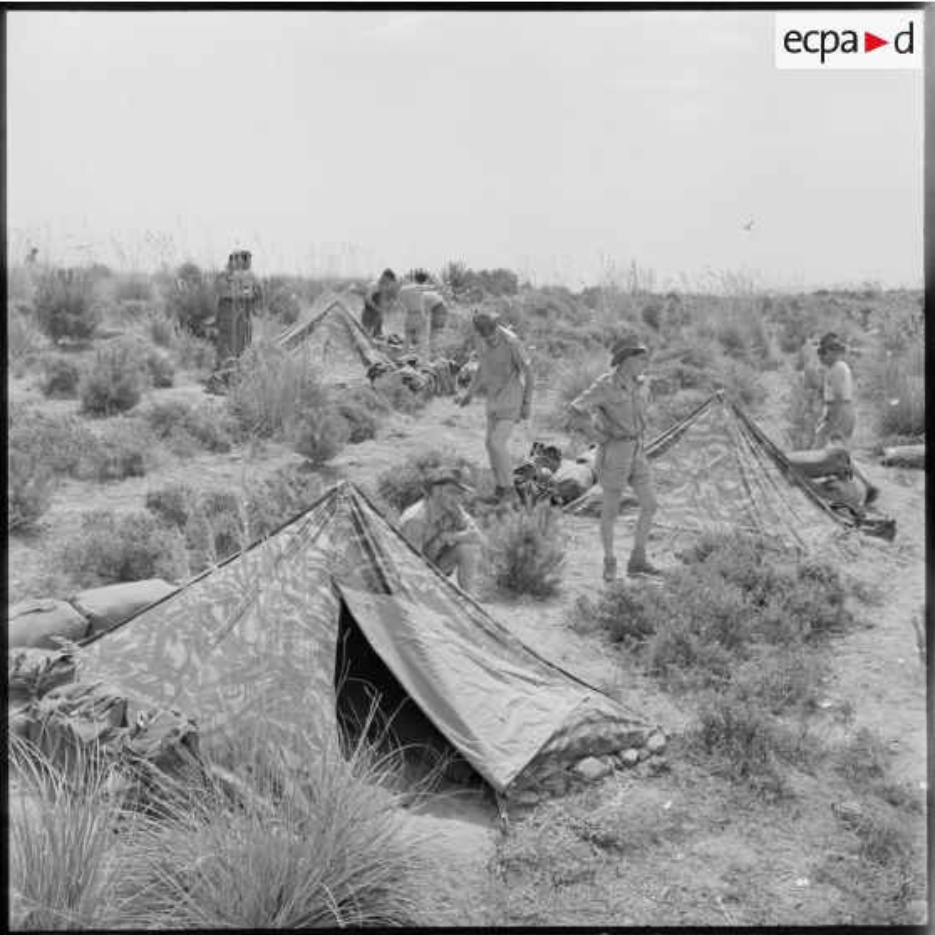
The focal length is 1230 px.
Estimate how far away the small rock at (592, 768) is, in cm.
593.0
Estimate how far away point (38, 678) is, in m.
5.832
